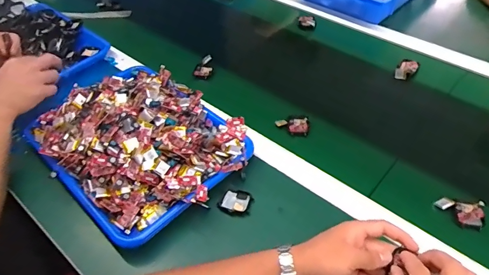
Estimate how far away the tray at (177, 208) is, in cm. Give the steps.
Endpoints: (59, 81), (180, 214)
True span ~ 28.8 cm
Span in the image = sqrt((180 - 59)**2 + (214 - 81)**2) = 180 px
Focal length ~ 380 px
Distance from the camera = focal length * true span / span in the image = 380 * 28.8 / 180 = 60.8 cm
